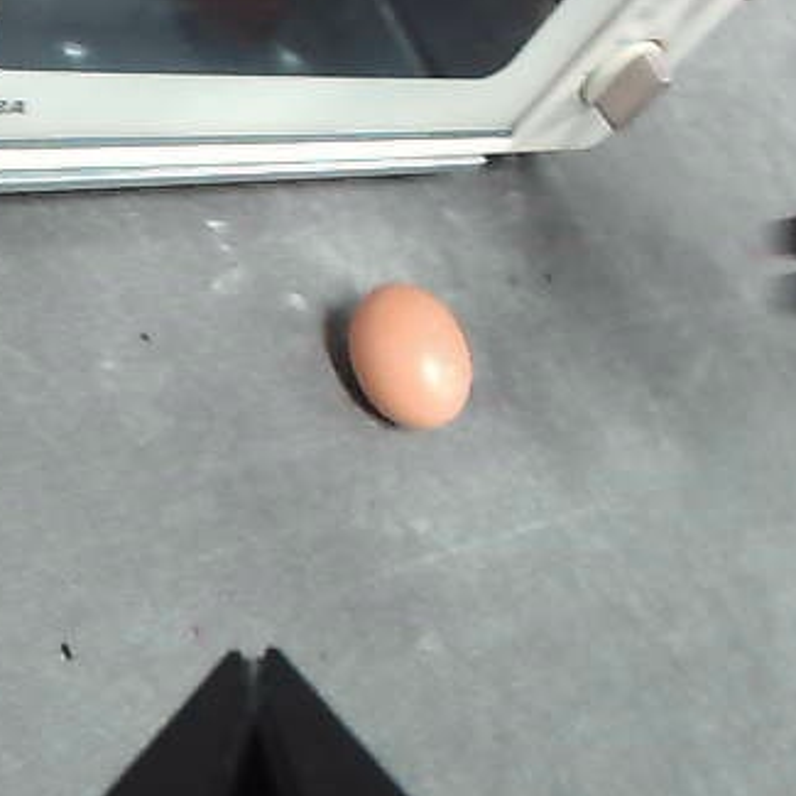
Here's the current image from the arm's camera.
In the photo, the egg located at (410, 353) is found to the right of the gripper.
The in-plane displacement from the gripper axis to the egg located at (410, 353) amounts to 0.057 m to the right and 0.054 m down.
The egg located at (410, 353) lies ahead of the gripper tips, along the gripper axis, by 0.292 m.
